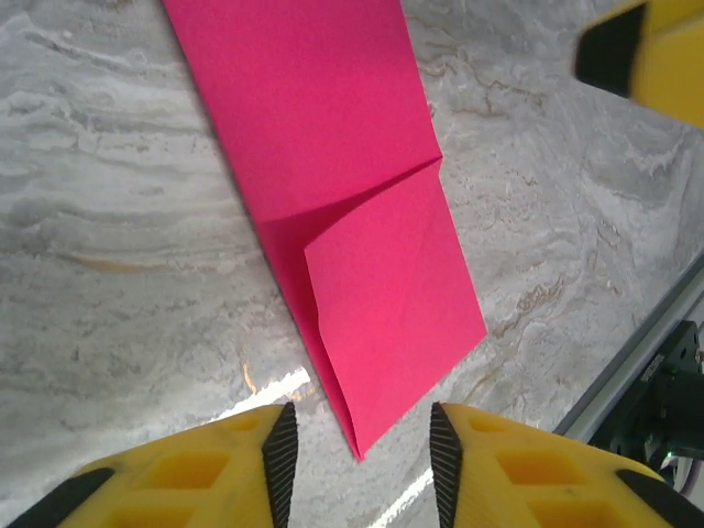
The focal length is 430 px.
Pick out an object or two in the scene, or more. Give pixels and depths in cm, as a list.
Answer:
- paper (331, 144): 16.3 cm
- desk (111, 276): 11.8 cm

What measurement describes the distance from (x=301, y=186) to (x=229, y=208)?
0.028 m

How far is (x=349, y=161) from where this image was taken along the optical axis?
0.550 ft

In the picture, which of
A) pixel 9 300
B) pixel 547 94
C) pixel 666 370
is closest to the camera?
pixel 9 300

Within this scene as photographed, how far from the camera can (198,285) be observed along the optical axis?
5.22 inches

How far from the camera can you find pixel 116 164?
119 mm

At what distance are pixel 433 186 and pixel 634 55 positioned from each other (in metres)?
0.086

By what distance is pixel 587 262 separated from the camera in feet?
0.949

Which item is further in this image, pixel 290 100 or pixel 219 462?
pixel 290 100

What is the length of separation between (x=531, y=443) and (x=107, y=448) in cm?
11.0

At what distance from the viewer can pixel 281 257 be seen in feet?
0.485

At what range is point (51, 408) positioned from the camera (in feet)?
0.360

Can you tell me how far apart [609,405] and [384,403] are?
22.4cm

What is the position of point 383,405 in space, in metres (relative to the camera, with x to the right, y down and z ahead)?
(0.011, 0.058, 0.177)

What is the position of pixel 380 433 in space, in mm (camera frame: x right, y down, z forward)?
(9, 69, 176)

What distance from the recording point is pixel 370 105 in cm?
17.4

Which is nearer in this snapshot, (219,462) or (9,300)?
(219,462)

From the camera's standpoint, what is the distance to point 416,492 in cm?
19.0
